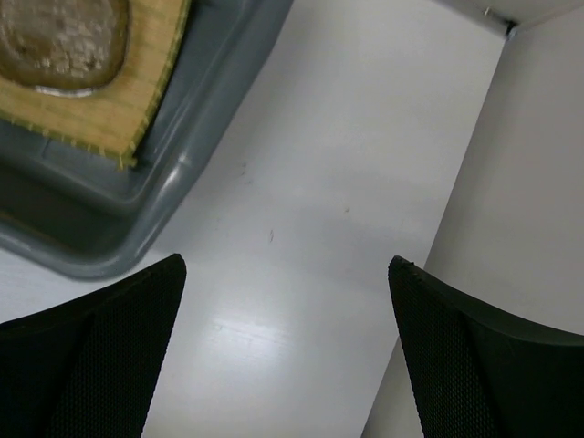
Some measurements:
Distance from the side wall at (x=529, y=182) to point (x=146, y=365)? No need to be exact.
approx. 463 mm
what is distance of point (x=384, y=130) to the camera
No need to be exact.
approx. 486 mm
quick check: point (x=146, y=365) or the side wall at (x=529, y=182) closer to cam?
point (x=146, y=365)
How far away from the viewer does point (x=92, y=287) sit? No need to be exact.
approx. 429 mm
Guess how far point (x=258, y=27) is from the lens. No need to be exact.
approx. 289 mm
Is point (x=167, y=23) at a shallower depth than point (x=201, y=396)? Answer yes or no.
yes
